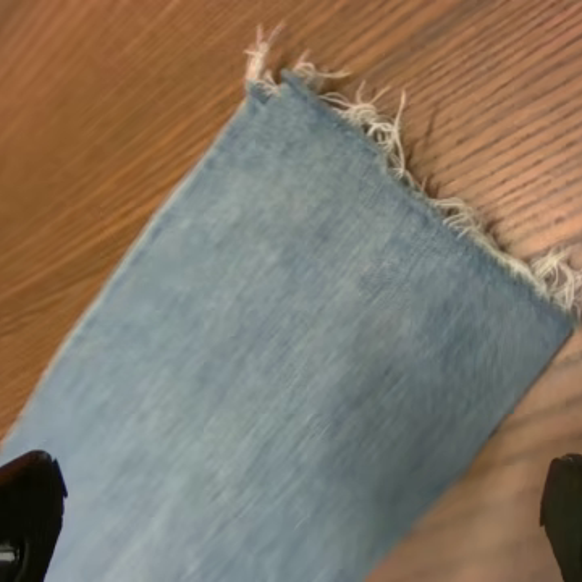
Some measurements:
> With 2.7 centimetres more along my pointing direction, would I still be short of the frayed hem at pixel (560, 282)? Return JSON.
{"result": true}
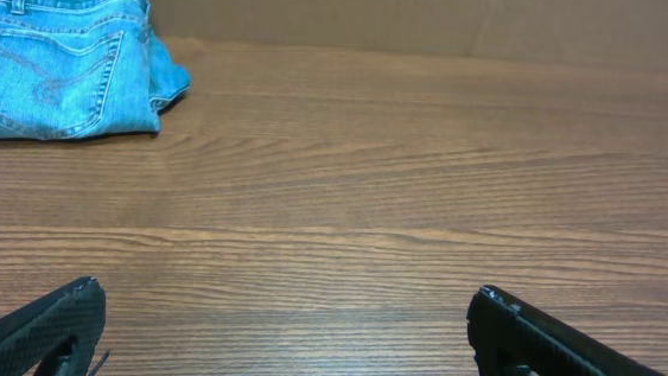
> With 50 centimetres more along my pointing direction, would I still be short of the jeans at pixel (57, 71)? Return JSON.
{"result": false}
